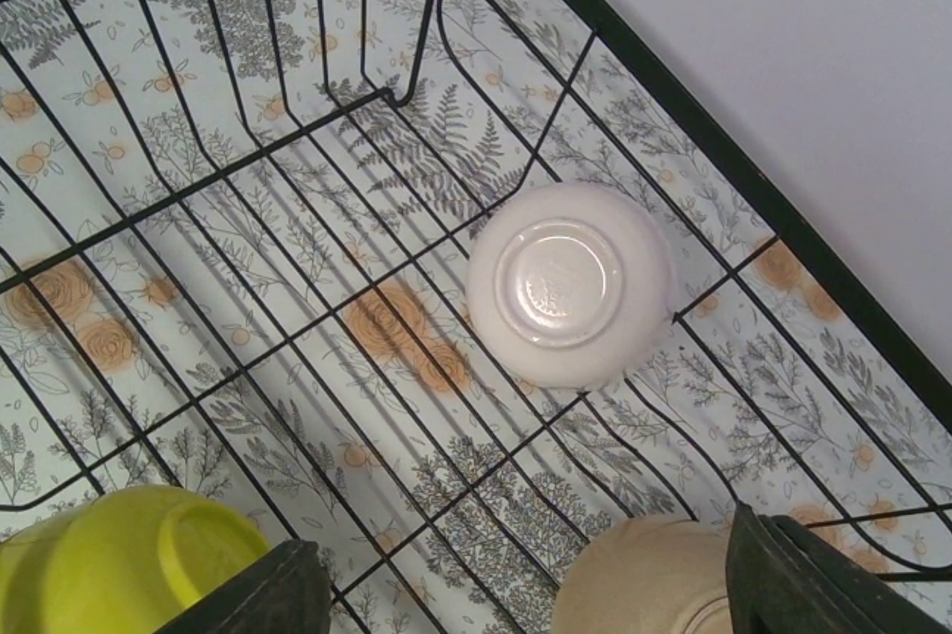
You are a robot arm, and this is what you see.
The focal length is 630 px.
Q: For the white bowl at (571, 284) and the yellow-green bowl at (86, 581), which is closer to the gripper's fingertips?
A: yellow-green bowl
Q: In the photo, do the fingertips sit to the right or to the left of the tan bowl at (640, 614)?
A: left
Q: For moving the tan bowl at (640, 614) to the white bowl at (571, 284), state the direction in the image: up or down.
A: up
Q: Would 5.7 centimeters of travel straight ahead put the fingertips short of the tan bowl at (640, 614)?
A: Yes.
